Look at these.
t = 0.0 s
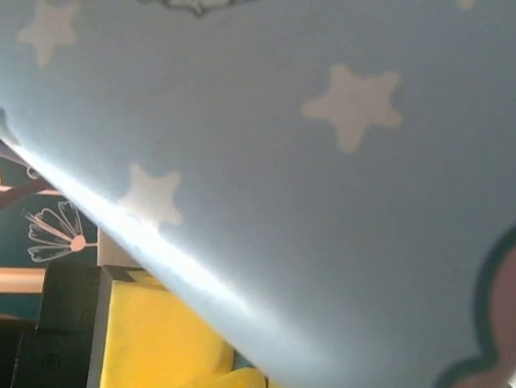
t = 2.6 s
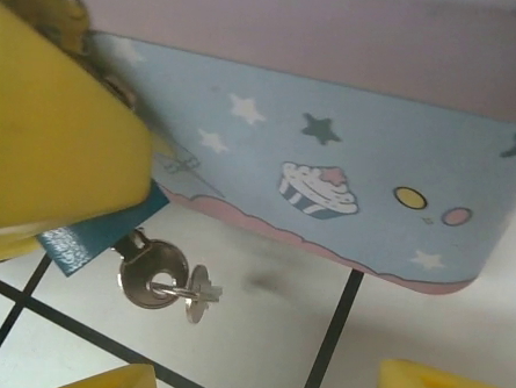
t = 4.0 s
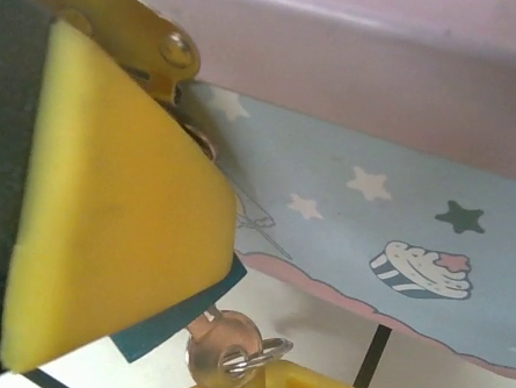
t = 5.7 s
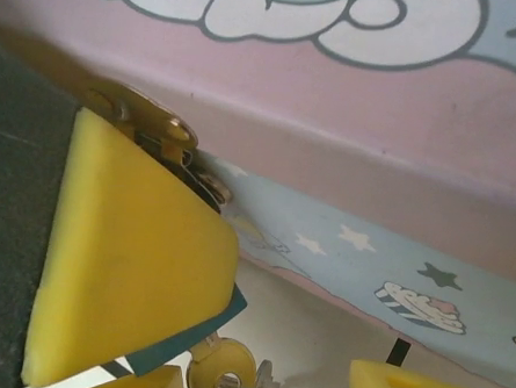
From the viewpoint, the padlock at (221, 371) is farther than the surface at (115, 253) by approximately 3.1 centimeters.
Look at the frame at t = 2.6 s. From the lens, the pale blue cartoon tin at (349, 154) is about 8.0 centimeters away.
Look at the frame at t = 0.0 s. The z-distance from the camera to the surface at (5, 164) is 66.5 centimeters.
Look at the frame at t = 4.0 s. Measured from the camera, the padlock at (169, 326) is 7.0 centimeters away.
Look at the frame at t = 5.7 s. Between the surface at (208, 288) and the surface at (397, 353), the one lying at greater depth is the surface at (397, 353).
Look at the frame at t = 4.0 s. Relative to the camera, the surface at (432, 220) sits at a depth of 6.7 centimeters.
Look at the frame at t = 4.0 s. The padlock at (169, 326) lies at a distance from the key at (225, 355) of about 1.4 centimeters.
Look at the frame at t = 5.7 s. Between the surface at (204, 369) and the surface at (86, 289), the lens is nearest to the surface at (86, 289).
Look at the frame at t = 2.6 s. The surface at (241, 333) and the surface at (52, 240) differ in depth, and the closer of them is the surface at (52, 240).
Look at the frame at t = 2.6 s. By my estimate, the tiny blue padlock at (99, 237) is 8.4 centimeters from the camera.
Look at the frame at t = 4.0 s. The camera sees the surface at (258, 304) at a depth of 13.6 centimeters.
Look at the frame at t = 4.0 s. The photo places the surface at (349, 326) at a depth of 13.3 centimeters.
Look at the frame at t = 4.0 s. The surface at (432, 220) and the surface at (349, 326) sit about 7.5 centimeters from each other.
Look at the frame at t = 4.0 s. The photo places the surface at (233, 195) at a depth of 7.7 centimeters.
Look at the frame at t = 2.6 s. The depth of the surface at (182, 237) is 15.4 centimeters.
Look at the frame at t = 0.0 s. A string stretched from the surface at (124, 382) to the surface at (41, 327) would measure 6.7 centimeters.
